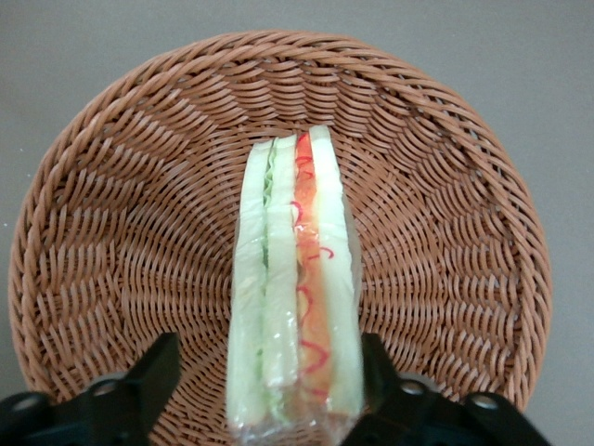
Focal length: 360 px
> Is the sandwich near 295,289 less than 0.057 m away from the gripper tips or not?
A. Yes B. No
A.
